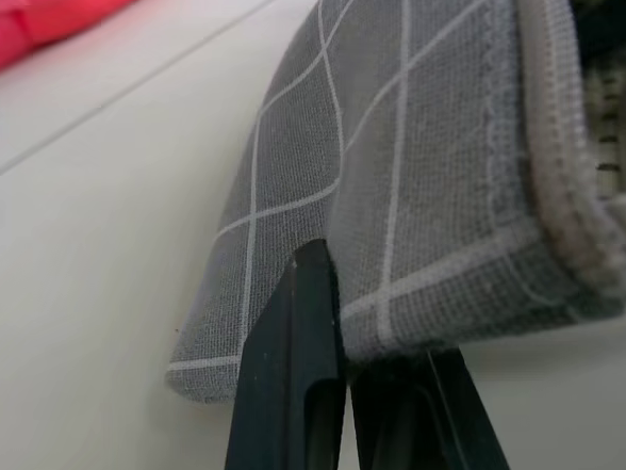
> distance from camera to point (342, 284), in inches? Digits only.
2.6
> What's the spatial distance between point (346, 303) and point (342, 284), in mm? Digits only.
4
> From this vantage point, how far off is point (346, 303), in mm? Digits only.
64
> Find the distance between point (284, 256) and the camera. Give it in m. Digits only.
0.107
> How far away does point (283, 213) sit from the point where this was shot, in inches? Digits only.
4.5
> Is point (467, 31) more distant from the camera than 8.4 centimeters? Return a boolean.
False
